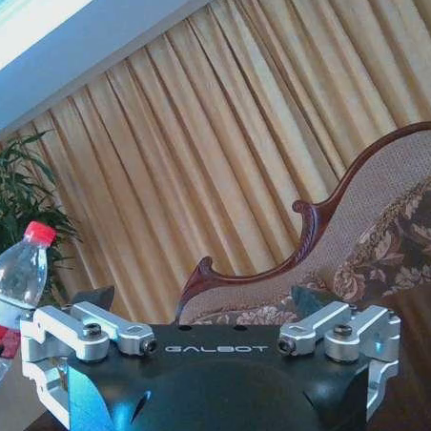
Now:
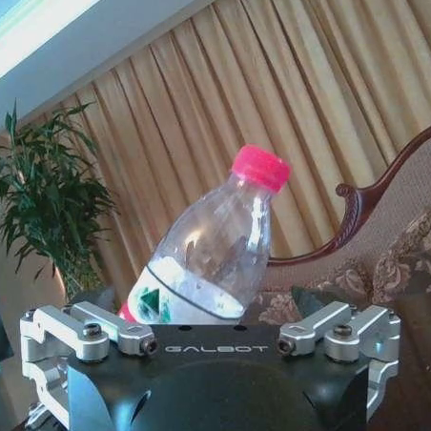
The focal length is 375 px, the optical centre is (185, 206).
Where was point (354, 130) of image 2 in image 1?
[305, 148]
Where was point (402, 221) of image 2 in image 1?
[355, 233]
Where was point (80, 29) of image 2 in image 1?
[34, 57]
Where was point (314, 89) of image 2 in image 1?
[266, 111]
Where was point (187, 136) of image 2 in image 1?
[146, 160]
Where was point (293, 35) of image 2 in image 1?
[243, 61]
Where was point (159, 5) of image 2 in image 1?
[113, 34]
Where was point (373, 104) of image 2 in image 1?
[321, 124]
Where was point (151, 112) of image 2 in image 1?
[109, 137]
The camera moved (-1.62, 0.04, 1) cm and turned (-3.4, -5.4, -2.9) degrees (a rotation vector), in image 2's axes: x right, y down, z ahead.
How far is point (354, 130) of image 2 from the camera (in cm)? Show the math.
In image 1: (305, 148)
Lens distortion: small
Without the rotation = (305, 148) rotated by (3.4, 5.4, 2.9) degrees = (350, 130)
Parallax in x = 350 − 354 = -4 px, too small to triangulate
Depth by eye ≈ 211.5 cm
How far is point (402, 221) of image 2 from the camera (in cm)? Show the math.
In image 1: (355, 233)
Lens distortion: small
Without the rotation = (355, 233) rotated by (3.4, 5.4, 2.9) degrees = (398, 221)
Parallax in x = 398 − 402 = -4 px, too small to triangulate
Depth by eye ≈ 157.3 cm
